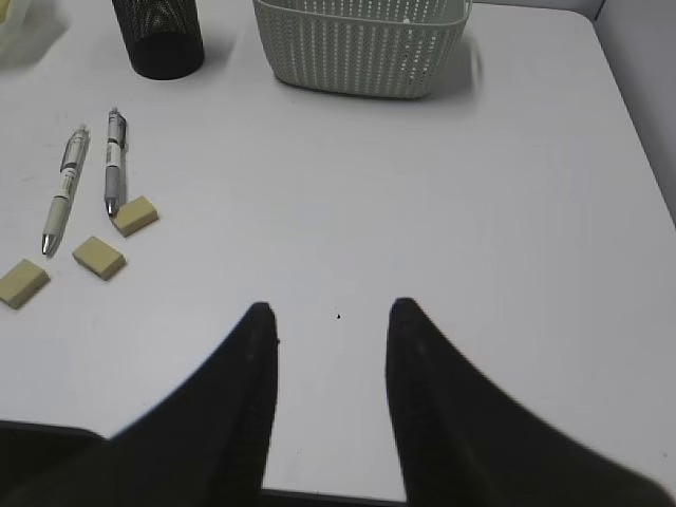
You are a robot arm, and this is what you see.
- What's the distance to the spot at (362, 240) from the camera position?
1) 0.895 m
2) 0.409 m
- 2
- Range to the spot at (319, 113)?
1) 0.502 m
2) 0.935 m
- 1
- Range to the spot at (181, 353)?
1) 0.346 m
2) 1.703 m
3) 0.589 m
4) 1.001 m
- 1
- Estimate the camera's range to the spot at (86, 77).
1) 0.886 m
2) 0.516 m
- 2
